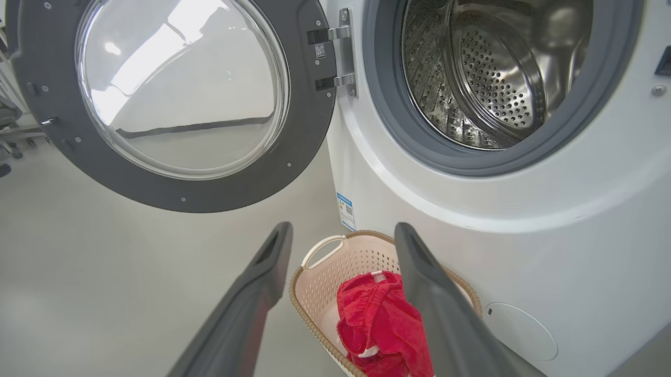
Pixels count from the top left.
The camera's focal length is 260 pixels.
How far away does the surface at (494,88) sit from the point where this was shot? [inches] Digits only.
22.3

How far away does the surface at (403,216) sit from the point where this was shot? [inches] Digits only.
19.0

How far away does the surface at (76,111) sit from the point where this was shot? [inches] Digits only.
13.4

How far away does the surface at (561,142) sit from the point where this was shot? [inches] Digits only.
9.8

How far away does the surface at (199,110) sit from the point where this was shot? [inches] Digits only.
15.1

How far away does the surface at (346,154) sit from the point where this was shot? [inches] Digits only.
21.8

